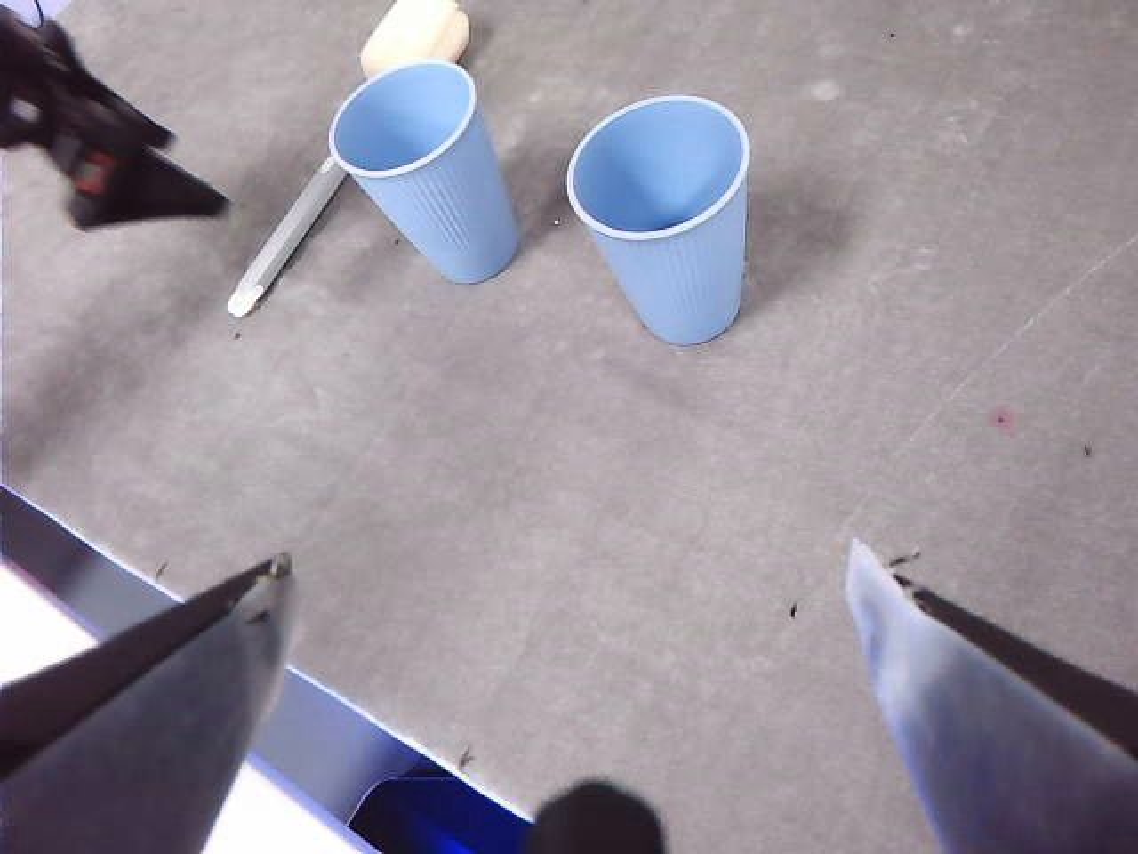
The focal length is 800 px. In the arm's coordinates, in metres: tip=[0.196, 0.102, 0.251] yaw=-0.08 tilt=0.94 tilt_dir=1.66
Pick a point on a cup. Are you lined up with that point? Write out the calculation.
Cup: at (409, 134)
Where the gripper would land if it went straight down: (706, 783)
Error right in the picture: about -0.136 m
Error up in the picture: about 0.330 m
Picture right, in the arm's axes = (cos(yaw), sin(yaw)) = (cos(-0.08), sin(-0.08)) = (0.997, -0.080)
Picture up, in the arm's axes = (-sin(yaw), cos(yaw)) = (0.080, 0.997)
Move = error right * picture right + error up * picture up = -0.136 * (0.997, -0.080) + 0.330 * (0.080, 0.997) = (-0.109, 0.340) m
New position = tip + move = (0.196, 0.102) + (-0.109, 0.340) = (0.087, 0.442) m
Length of the move = sqrt((-0.109)^2 + 0.340^2) = 0.357 m
Lined up (within 0.02 m)? 0.357 >= 0.02, so no
